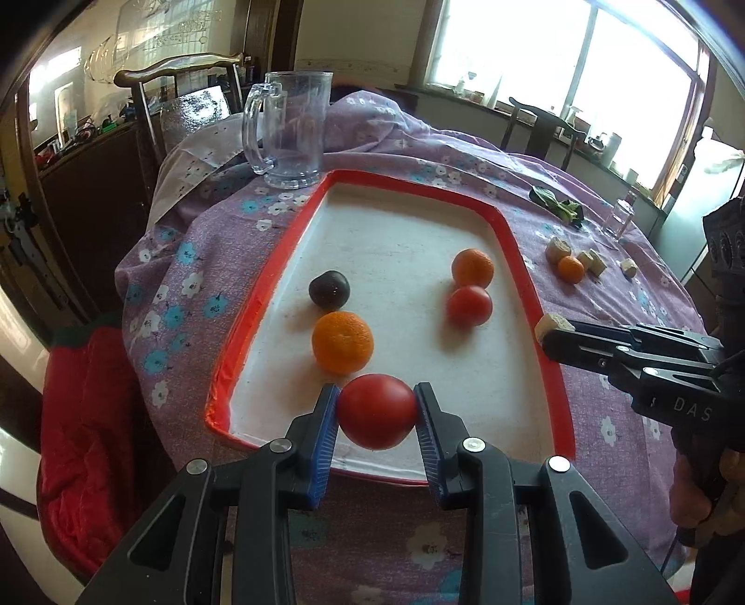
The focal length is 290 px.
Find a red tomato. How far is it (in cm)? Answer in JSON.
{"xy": [376, 406], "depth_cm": 10.3}
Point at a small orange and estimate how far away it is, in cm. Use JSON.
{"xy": [342, 345], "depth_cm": 15.2}
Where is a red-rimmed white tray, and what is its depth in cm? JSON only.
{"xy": [394, 236], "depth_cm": 27.5}
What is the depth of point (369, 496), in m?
0.13
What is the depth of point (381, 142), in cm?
41.7
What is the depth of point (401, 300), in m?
0.22
